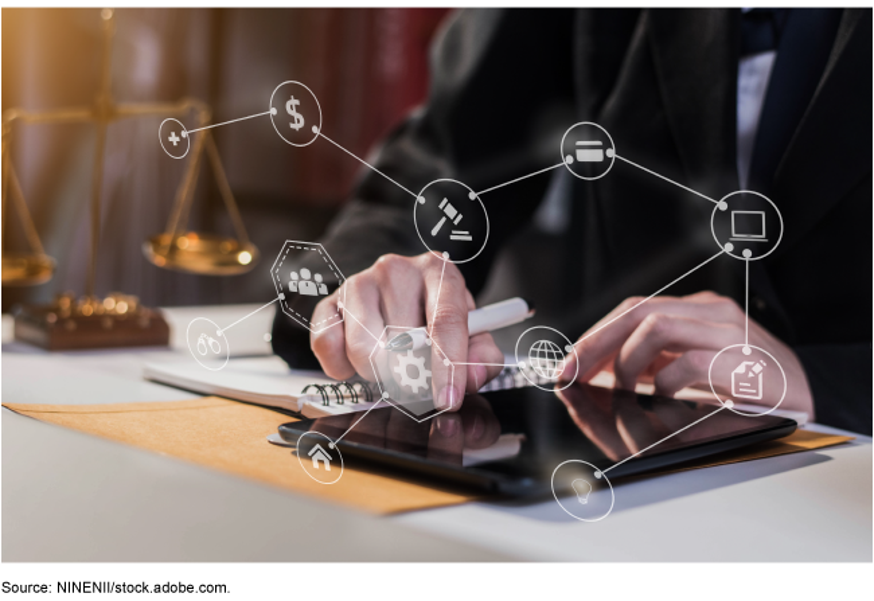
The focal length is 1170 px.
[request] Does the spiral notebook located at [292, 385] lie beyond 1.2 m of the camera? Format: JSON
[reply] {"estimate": false}
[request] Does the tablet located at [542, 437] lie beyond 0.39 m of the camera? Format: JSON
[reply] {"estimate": true}
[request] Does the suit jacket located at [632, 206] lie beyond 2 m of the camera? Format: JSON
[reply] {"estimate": false}
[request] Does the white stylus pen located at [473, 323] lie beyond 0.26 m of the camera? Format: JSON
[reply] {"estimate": true}
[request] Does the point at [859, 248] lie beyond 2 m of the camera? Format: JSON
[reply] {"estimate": false}
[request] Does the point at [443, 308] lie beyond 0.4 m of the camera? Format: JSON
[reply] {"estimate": true}
